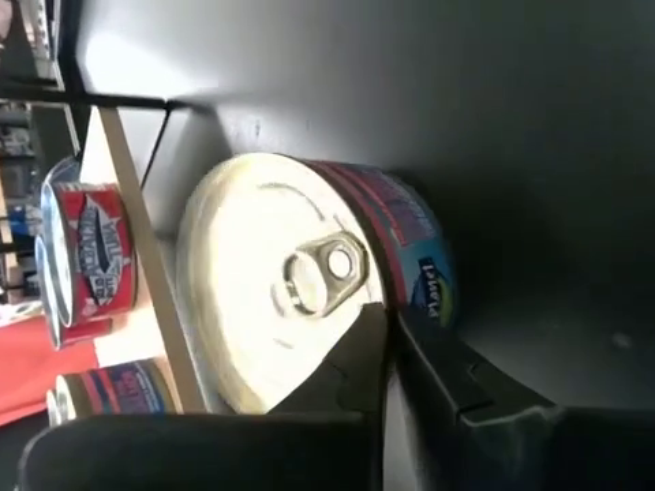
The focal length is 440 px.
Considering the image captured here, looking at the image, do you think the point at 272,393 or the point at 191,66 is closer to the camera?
the point at 272,393

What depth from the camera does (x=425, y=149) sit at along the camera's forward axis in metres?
0.136

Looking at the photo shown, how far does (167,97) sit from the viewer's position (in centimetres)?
30.1

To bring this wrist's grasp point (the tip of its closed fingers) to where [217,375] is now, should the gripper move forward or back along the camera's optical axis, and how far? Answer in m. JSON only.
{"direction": "forward", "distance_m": 0.046}

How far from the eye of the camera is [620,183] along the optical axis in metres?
0.094

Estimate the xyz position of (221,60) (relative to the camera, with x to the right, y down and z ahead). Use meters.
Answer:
(-0.055, -0.096, 0.233)

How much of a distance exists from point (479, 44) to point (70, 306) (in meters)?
0.236

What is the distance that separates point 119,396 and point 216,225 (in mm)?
133

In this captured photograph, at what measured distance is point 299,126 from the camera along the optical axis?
18.7cm

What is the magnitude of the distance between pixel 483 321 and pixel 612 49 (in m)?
0.075

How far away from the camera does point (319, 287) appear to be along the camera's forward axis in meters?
0.112

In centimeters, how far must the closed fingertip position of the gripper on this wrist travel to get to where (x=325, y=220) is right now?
3.2

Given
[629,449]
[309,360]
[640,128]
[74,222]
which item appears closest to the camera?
[629,449]

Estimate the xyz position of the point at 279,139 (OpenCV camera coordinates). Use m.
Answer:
(-0.021, -0.047, 0.200)

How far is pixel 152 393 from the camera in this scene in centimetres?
23.3

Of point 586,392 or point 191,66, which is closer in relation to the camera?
point 586,392

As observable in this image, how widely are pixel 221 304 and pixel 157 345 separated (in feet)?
0.374

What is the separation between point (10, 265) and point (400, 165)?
3.834 metres

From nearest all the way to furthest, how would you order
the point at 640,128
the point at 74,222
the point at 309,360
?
1. the point at 640,128
2. the point at 309,360
3. the point at 74,222

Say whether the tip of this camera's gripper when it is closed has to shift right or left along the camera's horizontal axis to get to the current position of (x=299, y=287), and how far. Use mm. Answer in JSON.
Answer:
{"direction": "left", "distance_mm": 24}

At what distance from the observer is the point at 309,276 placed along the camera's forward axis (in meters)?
0.116

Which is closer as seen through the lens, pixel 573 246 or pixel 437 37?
pixel 573 246

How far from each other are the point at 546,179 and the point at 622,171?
0.057 feet

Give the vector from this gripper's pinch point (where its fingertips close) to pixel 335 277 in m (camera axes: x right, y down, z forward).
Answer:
(-0.014, -0.012, 0.003)

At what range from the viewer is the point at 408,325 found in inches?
3.51

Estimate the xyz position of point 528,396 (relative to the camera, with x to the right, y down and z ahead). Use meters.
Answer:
(0.029, 0.022, 0.062)

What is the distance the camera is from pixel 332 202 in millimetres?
112
